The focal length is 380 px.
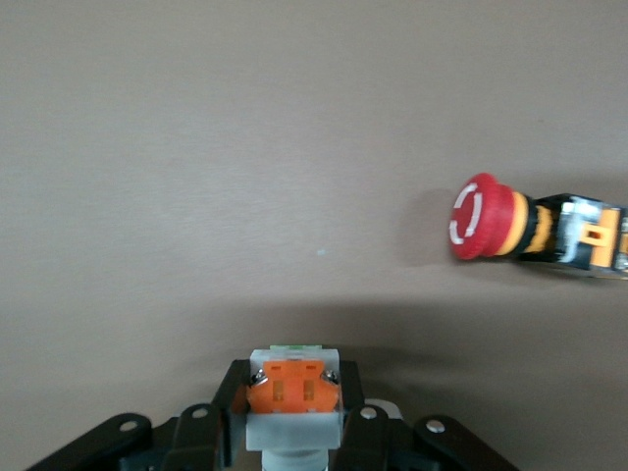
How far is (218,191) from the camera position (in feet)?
0.58

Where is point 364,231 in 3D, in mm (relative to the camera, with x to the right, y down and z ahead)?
(22, -4, 177)

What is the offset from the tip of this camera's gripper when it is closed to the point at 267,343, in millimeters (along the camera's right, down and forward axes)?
(-13, -14, 11)

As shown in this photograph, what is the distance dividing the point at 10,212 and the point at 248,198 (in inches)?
4.41

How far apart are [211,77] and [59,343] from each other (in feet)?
0.47

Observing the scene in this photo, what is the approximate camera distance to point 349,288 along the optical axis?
17.7cm

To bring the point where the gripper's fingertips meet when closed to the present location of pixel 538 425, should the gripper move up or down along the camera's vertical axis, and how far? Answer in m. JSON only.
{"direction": "down", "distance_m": 0.025}

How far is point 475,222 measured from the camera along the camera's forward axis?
0.492 feet

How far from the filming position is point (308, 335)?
17.6 cm

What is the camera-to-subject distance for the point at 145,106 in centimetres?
17.8

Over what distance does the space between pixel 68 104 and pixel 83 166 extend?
0.03 meters

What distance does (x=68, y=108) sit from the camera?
178 mm

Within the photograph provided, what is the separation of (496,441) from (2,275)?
243 millimetres

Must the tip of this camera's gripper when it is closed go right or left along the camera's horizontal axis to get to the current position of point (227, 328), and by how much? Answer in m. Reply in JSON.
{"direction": "left", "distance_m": 0.031}

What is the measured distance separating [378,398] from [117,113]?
0.593 feet

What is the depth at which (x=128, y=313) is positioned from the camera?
0.577ft

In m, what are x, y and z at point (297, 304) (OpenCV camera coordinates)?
(-0.009, 0.030, 0.176)

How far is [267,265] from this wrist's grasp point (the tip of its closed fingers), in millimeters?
53

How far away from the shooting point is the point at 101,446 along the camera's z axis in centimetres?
9.9

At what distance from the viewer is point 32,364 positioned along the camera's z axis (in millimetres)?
175

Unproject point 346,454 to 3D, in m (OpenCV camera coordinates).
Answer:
(0.007, 0.052, 0.091)

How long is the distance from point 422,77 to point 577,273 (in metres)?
0.11
